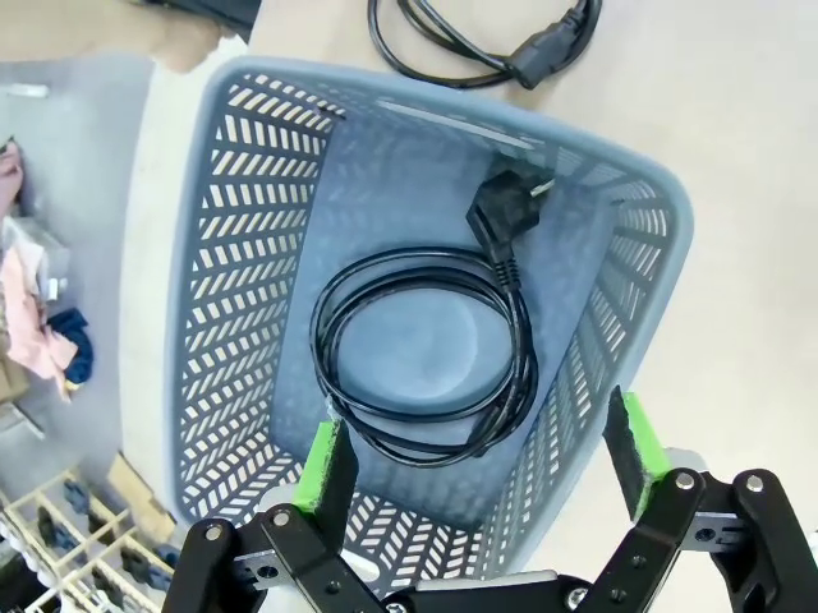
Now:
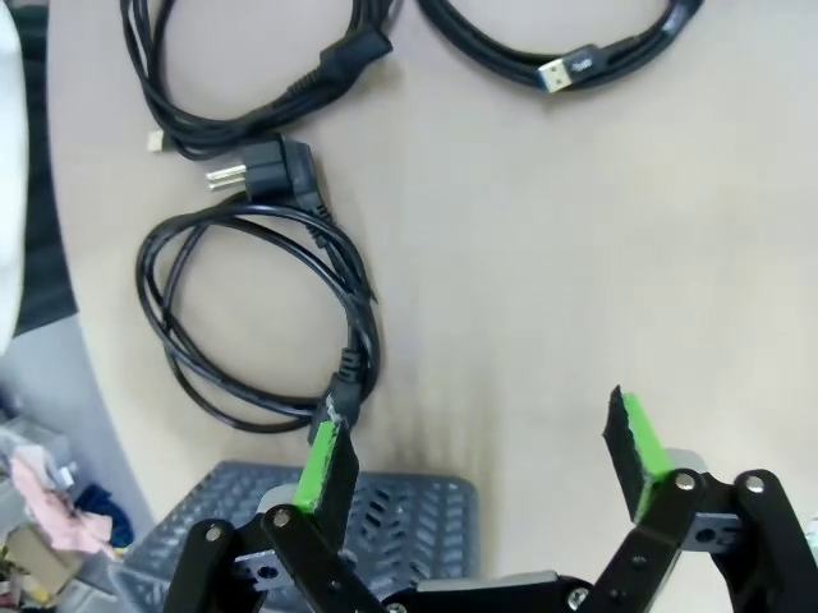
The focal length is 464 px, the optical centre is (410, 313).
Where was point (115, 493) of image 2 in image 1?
[92, 325]
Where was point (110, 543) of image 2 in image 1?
[64, 373]
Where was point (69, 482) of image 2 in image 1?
[53, 296]
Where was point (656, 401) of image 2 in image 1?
[792, 192]
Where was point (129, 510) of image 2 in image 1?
[98, 347]
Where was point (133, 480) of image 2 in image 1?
[116, 316]
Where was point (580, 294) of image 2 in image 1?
[752, 67]
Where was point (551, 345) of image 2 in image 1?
[724, 94]
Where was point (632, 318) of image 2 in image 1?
[785, 106]
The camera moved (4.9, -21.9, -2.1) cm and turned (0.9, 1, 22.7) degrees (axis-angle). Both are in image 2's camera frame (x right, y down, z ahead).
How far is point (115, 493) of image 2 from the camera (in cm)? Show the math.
Same point in image 1: (92, 325)
Lens distortion: too large to triangulate
Depth by eye: about 185.1 cm
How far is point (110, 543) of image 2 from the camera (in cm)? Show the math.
Same point in image 1: (64, 373)
Lens distortion: too large to triangulate
Depth by eye: about 184.7 cm
